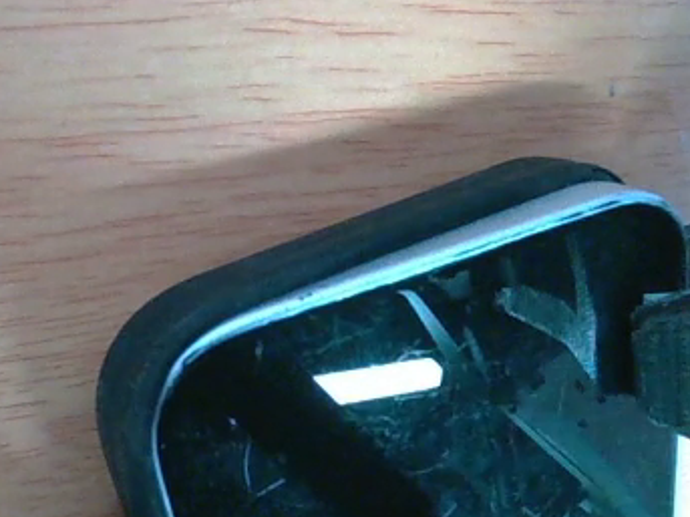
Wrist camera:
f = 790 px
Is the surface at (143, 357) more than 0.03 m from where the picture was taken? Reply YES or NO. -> YES.
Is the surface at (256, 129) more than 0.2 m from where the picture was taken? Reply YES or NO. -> NO.
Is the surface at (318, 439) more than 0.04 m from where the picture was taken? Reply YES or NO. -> YES.
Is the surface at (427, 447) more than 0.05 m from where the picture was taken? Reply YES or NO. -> YES.
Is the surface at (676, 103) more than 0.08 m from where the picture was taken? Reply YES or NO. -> YES.
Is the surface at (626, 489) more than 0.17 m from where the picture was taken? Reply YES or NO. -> NO.
